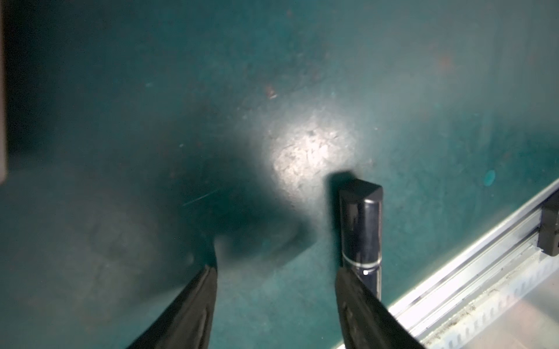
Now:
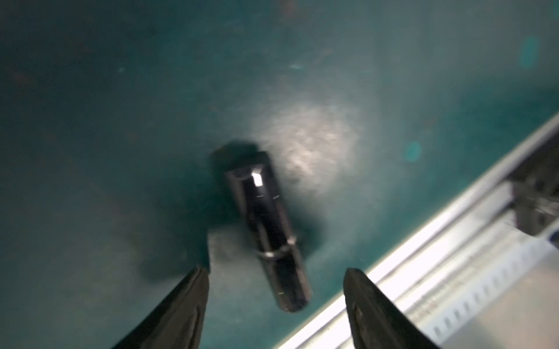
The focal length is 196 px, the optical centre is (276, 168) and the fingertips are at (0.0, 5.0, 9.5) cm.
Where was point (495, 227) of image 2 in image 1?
[524, 245]
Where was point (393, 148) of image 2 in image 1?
[478, 174]
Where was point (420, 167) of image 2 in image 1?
[491, 191]
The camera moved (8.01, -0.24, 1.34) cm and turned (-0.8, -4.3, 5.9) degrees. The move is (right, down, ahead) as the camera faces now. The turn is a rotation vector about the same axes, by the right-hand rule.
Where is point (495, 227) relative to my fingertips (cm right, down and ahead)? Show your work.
In image 1: (524, 245)
Lens distortion: small
Without the rotation = (524, 245) rotated by (0.8, 4.3, -5.9) degrees = (573, 221)
Shift in x = 573 - 495 = 78 px
Pixels from centre = 573 - 276 = 297 px
Depth = (focal length * move right - pixels from centre * move ahead) / shift = (196 * 8.01 - 297 * 1.34) / 78 = (1569.96 - 397.98) / 78 = 1171.98 / 78 = 15.0 cm
Right of the camera ~ 16.8 cm
Down from the camera ~ 4.2 cm
Offset = (right, down, depth) - fingertips = (16.8, 4.2, 15.0) - (0.0, 5.0, 9.5) = (16.8, -0.8, 5.5) cm
Would closing now pinch that exact spot? no
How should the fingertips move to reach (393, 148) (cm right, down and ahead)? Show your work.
In image 1: (478, 174)
Lens distortion: small
Without the rotation = (478, 174) rotated by (0.8, 4.3, -5.9) degrees = (510, 148)
Shift in x = 510 - 393 = 117 px
Pixels from centre = 510 - 276 = 234 px
Depth = (focal length * move right - pixels from centre * move ahead) / shift = (196 * 8.01 - 234 * 1.34) / 117 = (1569.96 - 313.56) / 117 = 1256.4 / 117 = 10.7 cm
Right of the camera = (x - centre x) * depth / focal length = (393 - 276) * 10.7 / 196 = 6.4 cm
Down from the camera = (y - centre y) * depth / focal length = (148 - 168) * 10.7 / 196 = -1.1 cm
Offset = (right, down, depth) - fingertips = (6.4, -1.1, 10.7) - (0.0, 5.0, 9.5) = (6.4, -6.1, 1.2) cm
Would closing now pinch that exact spot? no
